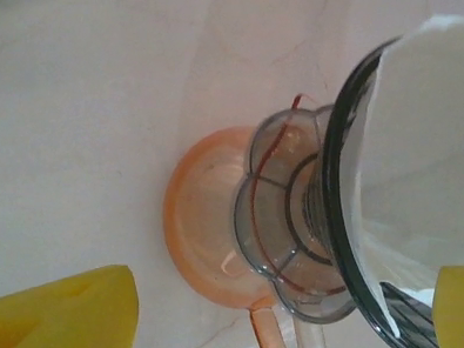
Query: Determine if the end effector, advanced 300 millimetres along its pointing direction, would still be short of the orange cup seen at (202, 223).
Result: no
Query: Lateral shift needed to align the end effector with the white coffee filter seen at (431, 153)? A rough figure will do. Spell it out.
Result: fifty-four millimetres right
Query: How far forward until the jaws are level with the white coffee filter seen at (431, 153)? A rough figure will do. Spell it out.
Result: seventy-eight millimetres
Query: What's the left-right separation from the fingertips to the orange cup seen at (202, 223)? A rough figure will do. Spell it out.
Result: forty-seven millimetres left
